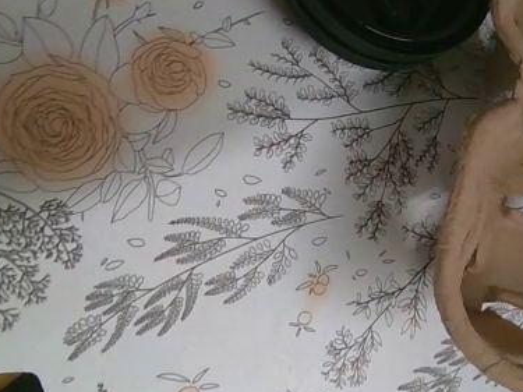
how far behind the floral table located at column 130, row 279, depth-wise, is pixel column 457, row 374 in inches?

2 inches

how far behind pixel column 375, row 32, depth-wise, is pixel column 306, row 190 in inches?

1 inch

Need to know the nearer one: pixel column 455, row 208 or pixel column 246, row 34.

Pixel column 455, row 208

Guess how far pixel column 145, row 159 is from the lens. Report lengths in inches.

8 inches

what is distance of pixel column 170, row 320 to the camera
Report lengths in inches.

8 inches

